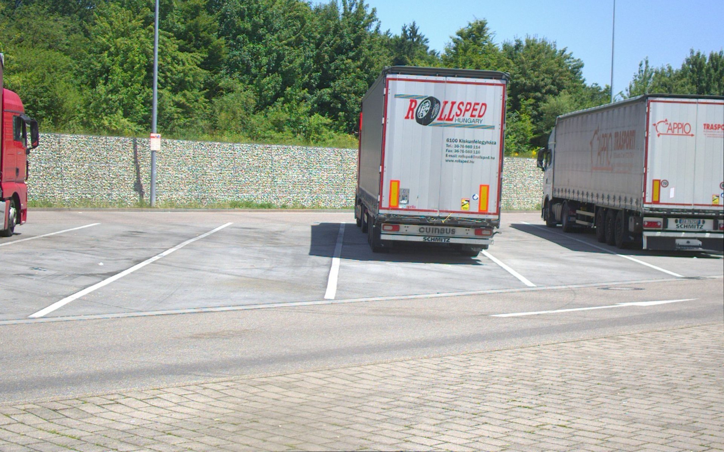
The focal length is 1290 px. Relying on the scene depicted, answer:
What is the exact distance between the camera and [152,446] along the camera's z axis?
23.4 ft

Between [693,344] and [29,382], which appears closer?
[29,382]

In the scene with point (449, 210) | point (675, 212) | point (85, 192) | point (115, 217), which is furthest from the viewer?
point (85, 192)

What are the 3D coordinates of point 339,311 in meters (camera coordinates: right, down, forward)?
(-0.27, 1.18, 17.08)

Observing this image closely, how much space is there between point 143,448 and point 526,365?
14.8ft

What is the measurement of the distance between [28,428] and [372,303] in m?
11.3

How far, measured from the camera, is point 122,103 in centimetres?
5031

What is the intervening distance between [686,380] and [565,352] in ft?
5.01

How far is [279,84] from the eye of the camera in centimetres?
5657

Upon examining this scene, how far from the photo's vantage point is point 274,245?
1181 inches

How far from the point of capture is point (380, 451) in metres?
7.18

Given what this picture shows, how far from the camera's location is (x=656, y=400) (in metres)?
9.12

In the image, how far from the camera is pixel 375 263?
1016 inches

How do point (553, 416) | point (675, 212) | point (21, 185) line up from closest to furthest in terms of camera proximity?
1. point (553, 416)
2. point (21, 185)
3. point (675, 212)

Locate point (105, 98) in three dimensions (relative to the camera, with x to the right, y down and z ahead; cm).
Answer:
(-986, -473, 5010)

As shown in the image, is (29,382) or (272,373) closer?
(29,382)

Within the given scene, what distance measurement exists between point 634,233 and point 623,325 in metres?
19.5

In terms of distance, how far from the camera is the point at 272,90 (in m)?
56.7

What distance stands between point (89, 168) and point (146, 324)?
107ft

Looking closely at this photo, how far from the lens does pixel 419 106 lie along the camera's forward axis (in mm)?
26565

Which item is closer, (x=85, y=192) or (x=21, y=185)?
(x=21, y=185)

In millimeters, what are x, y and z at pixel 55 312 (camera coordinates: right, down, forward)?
(-3814, 1132, 16196)

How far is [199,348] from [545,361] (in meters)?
3.46
